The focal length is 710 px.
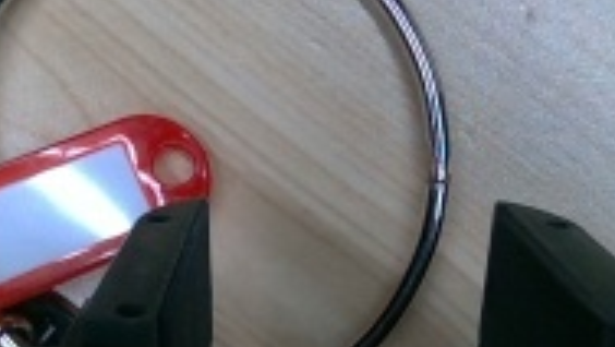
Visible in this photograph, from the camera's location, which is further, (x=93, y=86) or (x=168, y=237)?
(x=93, y=86)

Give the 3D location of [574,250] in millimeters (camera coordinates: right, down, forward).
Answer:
(32, 9, 86)

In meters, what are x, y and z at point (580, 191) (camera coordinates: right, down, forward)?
(0.047, 0.003, 0.124)

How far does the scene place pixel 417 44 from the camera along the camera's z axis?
0.121m

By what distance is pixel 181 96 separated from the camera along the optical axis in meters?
0.122

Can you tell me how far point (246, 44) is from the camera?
0.123 metres

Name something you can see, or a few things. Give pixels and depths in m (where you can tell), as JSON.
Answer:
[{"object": "red tag", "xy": [57, 207], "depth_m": 0.111}, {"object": "large metal key ring", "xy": [201, 116]}]

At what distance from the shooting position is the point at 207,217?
0.373 feet

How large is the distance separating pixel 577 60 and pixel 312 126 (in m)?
0.047

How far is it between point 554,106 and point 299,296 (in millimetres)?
55

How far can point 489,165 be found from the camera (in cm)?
12.3

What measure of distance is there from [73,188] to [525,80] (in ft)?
0.254

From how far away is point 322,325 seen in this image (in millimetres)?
121

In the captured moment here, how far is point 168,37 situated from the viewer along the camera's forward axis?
0.402ft

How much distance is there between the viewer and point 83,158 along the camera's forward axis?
0.114m

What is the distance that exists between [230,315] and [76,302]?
0.026 m

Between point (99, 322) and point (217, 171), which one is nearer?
point (99, 322)

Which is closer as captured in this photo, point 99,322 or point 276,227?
point 99,322
